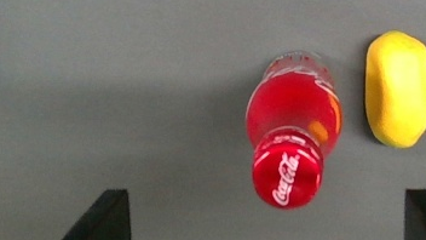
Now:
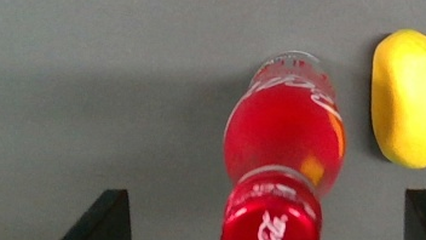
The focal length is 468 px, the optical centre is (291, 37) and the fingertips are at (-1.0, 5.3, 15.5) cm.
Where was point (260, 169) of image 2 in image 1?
[278, 128]
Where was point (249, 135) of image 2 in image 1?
[267, 108]
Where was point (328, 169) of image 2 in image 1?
[329, 134]
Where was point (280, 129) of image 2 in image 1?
[291, 103]
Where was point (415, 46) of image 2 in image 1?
[401, 45]
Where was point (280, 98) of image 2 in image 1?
[290, 82]
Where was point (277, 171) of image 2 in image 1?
[291, 129]
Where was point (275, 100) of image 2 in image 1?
[286, 83]
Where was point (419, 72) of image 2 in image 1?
[404, 66]
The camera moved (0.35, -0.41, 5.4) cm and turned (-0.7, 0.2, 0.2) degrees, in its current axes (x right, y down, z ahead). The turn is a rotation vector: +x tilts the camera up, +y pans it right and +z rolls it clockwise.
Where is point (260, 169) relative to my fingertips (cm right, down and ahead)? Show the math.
In image 1: (278, 128)
Lens distortion: small
Without the rotation = (278, 128) rotated by (0.7, -0.2, -0.2) degrees = (277, 122)
Shift in y = 122 - 169 = -47 px
Pixels from centre = 122 - 37 = 85 px
Depth = (focal length × move down - pixels from centre × move ahead) / shift = (468 × (-0.41) - 85 × 5.4) / (-47) = (-191.88 - 459) / (-47) = -650.88 / (-47) = 13.8 cm
Right of the camera = (x - centre x) × depth / focal length = (260 - 291) × 13.8 / 468 = -0.9 cm
Down from the camera = (y - centre y) × depth / focal length = (169 - 37) × 13.8 / 468 = 3.9 cm
Offset = (right, down, depth) - fingertips = (-0.9, 3.9, 13.8) - (-1.0, 5.3, 15.5) = (0.1, -1.4, -1.7) cm
If I closed now, would that point be between the fingertips? maybe
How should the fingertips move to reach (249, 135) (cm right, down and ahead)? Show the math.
In image 1: (267, 108)
Lens distortion: small
Without the rotation = (267, 108) rotated by (0.7, -0.2, -0.2) degrees = (266, 102)
Shift in y = 102 - 135 = -33 px
Pixels from centre = 102 - 37 = 65 px
Depth = (focal length × move down - pixels from centre × move ahead) / shift = (468 × (-0.41) - 65 × 5.4) / (-33) = (-191.88 - 351) / (-33) = -542.88 / (-33) = 16.5 cm
Right of the camera = (x - centre x) × depth / focal length = (249 - 291) × 16.5 / 468 = -1.5 cm
Down from the camera = (y - centre y) × depth / focal length = (135 - 37) × 16.5 / 468 = 3.5 cm
Offset = (right, down, depth) - fingertips = (-1.5, 3.5, 16.5) - (-1.0, 5.3, 15.5) = (-0.5, -1.8, 1.0) cm
If I closed now, would that point be between the fingertips? maybe
